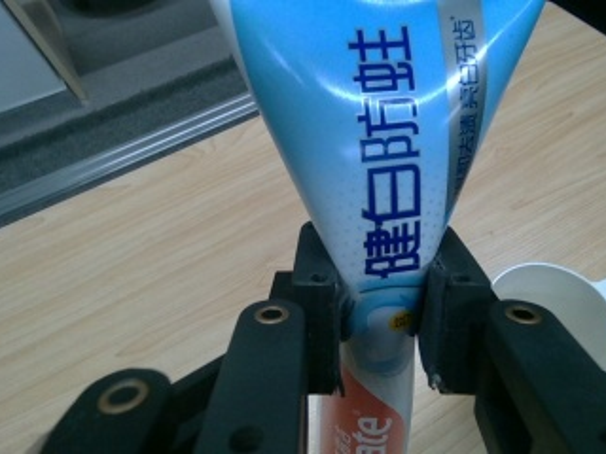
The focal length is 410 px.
the depth at the surface at <220, 91>? Round it. Answer in a sentence.
Answer:
The camera is separated from the surface at <220, 91> by 57 in.
How far does the camera sit from the tube @ <385, 142>? Round it. Answer in a sentence.
Answer:
The estimated depth of the tube @ <385, 142> from the camera is 3 in.
Does the surface at <4, 258> fall at a range of less than 6 in from the camera?
Answer:
Nope
If you measured from the camera, would the surface at <203, 103> or the surface at <252, 335> be closer? Answer in a sentence.
Answer:
Of the surface at <203, 103> and the surface at <252, 335>, nearest the camera position is the surface at <252, 335>.
how much behind the surface at <288, 305> is the surface at <250, 275>
Round it. Answer in a sentence.
Answer:
The surface at <250, 275> is more remote from the camera than the surface at <288, 305> by 11 in.
How far away from the viewer does the surface at <235, 140> sit? Round it. Answer in a sentence.
Answer:
The surface at <235, 140> appears at a camera distance of 18 in.
For the log: distance between the surface at <203, 103> and the surface at <250, 275>? Round it. Answer in a sentence.
Answer:
In the real scene, the surface at <203, 103> and the surface at <250, 275> are separated by 47 in, point to point.
